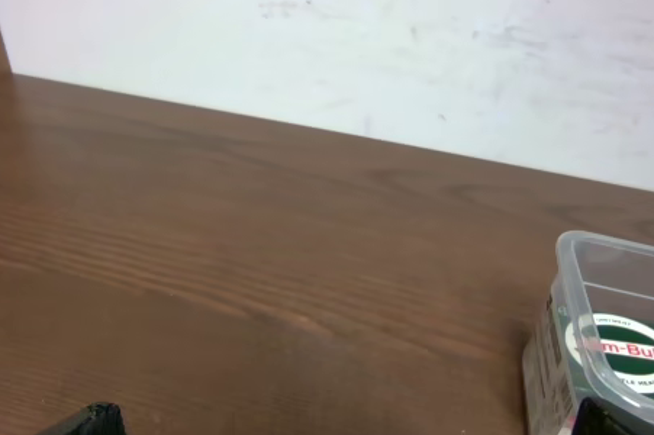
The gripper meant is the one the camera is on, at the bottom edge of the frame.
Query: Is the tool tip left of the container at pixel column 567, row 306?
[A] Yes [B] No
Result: A
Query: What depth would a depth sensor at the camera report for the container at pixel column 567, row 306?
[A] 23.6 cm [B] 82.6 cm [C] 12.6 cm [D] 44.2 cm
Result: A
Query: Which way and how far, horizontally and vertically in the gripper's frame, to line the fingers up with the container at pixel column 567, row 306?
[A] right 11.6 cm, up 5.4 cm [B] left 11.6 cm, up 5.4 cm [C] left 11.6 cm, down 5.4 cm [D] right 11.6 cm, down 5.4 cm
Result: D
